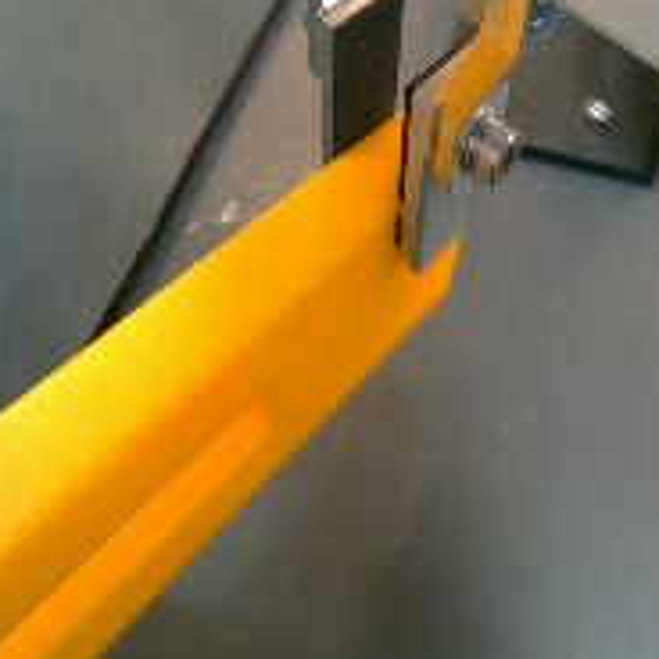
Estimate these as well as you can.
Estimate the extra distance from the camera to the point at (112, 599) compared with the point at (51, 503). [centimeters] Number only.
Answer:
2.5
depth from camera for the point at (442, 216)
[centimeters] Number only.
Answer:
14.0
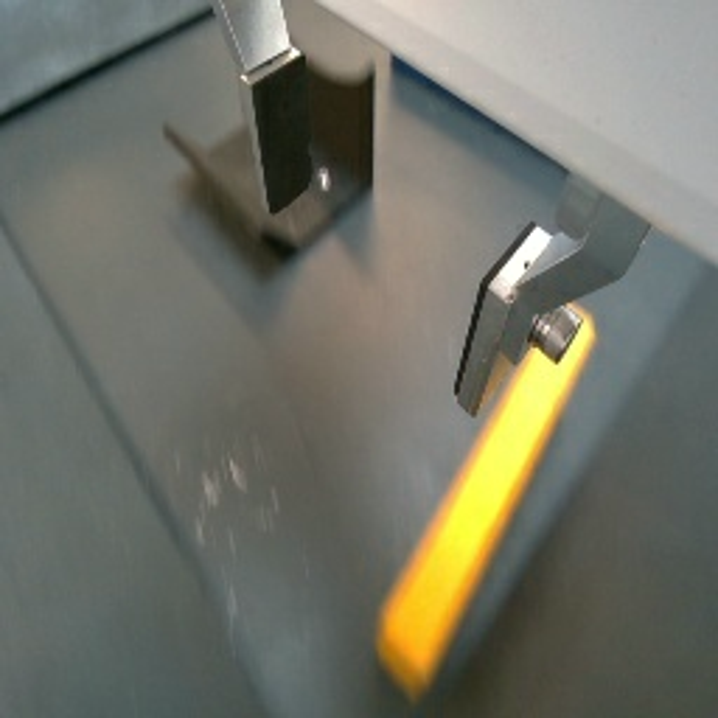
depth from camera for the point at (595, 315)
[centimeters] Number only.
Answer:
28.5
